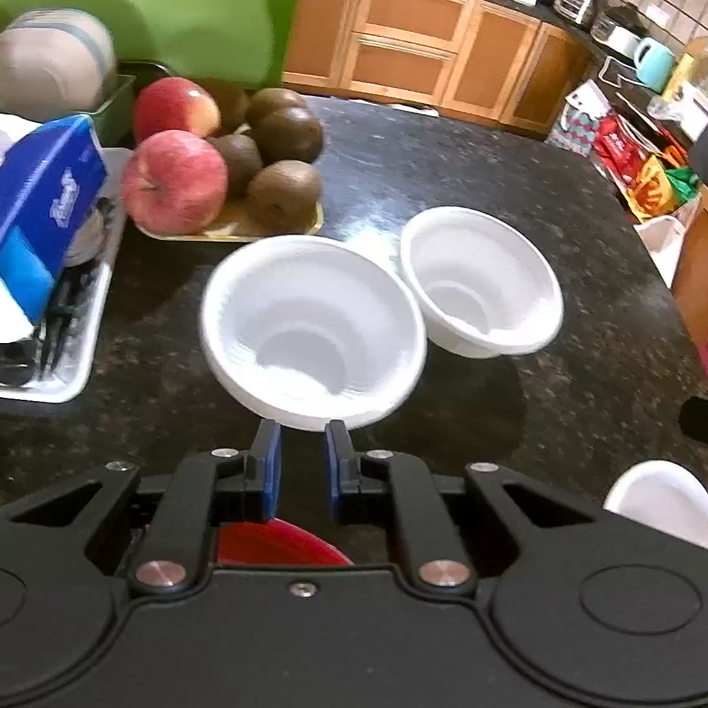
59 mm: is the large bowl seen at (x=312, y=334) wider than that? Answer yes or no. yes
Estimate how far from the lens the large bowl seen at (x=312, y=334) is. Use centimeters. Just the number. 35
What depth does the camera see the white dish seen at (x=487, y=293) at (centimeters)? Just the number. 39
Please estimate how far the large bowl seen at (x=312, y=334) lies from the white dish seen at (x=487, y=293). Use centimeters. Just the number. 16
